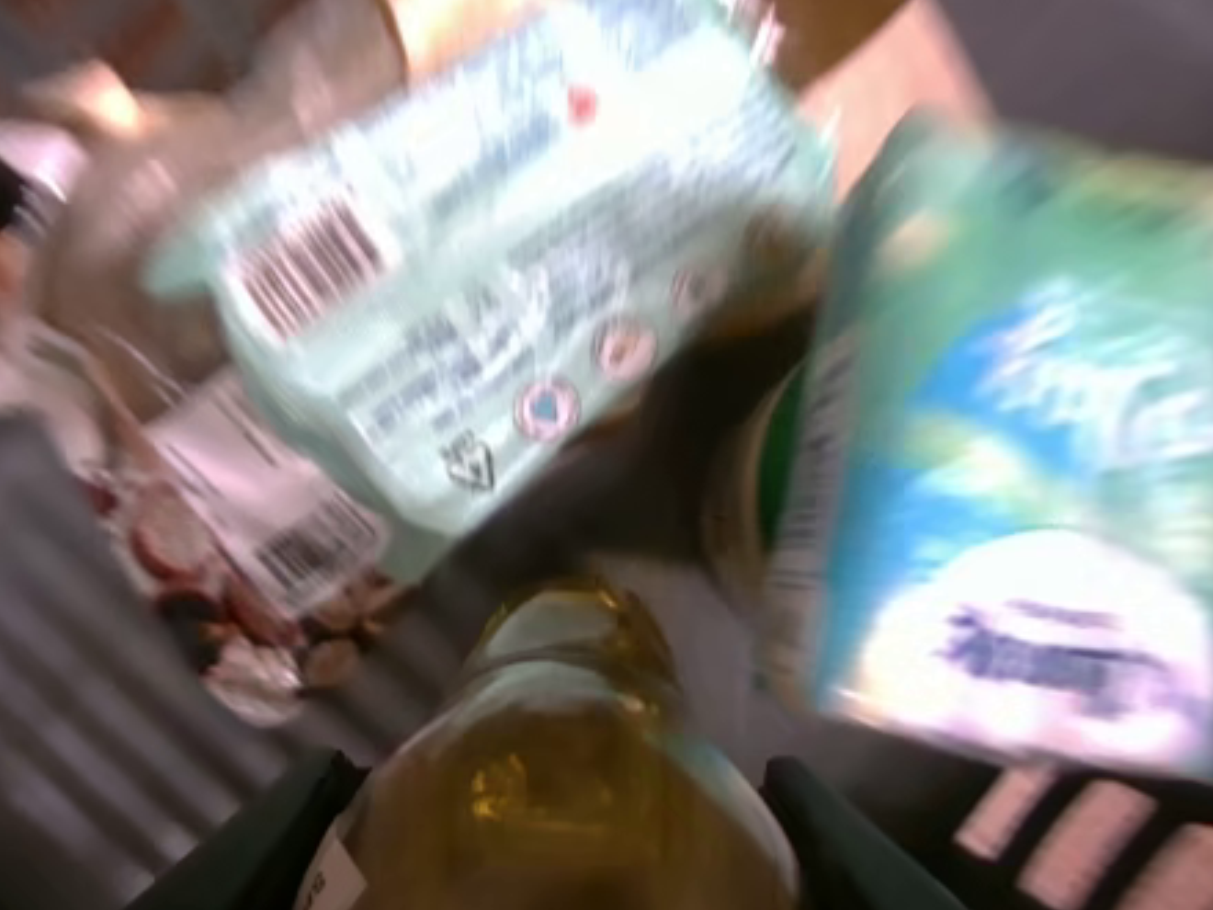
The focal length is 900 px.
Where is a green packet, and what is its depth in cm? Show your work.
Position in the image: (461, 263)
Opposite edges: (271, 423), (743, 42)
Size in the image = √((743 − 271)² + (423 − 42)²) = 607 px
Real size ≈ 11.9 cm
Depth = focal length × real size ÷ size in the image = 900 × 11.9 ÷ 607 = 17.6 cm
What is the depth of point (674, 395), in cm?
21.9
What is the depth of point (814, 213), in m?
0.181
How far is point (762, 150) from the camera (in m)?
0.176
